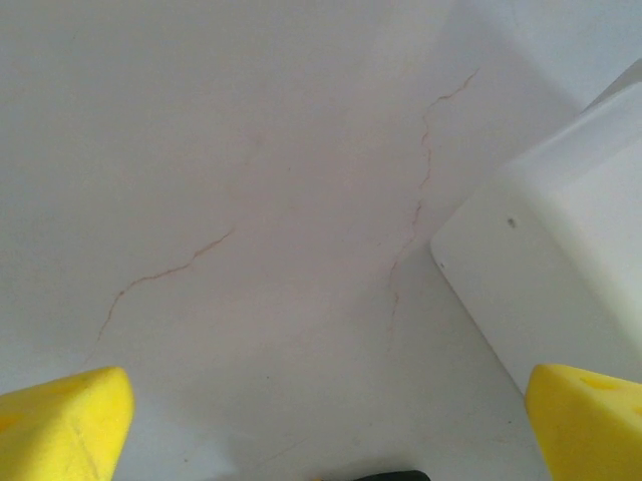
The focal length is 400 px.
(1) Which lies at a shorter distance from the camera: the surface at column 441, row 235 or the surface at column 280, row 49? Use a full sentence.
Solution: In the comparison between the surface at column 441, row 235 and the surface at column 280, row 49, the closer to the camera is the surface at column 441, row 235.
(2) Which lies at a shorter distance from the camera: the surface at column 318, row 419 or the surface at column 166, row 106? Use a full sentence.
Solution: In the comparison between the surface at column 318, row 419 and the surface at column 166, row 106, the closer to the camera is the surface at column 318, row 419.
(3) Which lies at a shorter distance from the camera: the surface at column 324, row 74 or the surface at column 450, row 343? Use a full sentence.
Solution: In the comparison between the surface at column 324, row 74 and the surface at column 450, row 343, the closer to the camera is the surface at column 450, row 343.
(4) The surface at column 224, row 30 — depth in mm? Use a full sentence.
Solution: From the lens, the surface at column 224, row 30 is about 286 mm away.
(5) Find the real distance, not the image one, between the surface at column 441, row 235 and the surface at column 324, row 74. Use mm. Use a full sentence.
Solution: Measured point to point, the surface at column 441, row 235 and the surface at column 324, row 74 are 147 mm apart.
